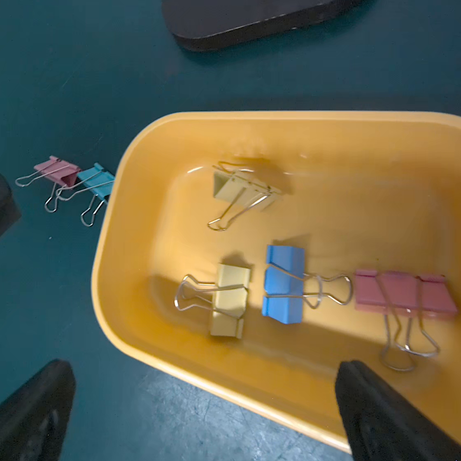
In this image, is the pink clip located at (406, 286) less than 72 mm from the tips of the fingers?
nope
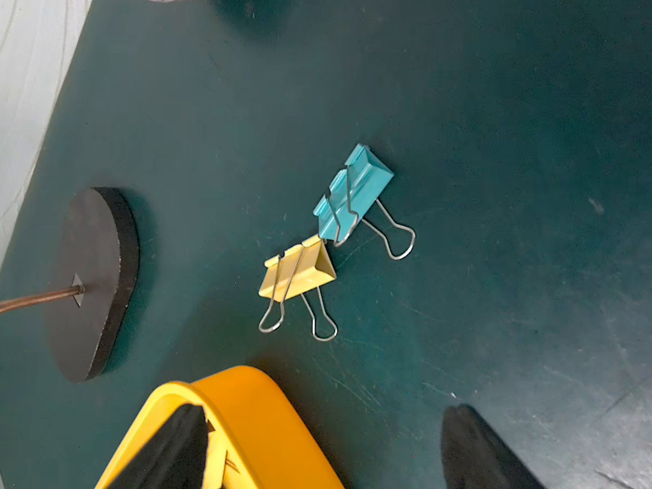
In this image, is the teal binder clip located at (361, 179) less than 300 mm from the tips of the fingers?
yep
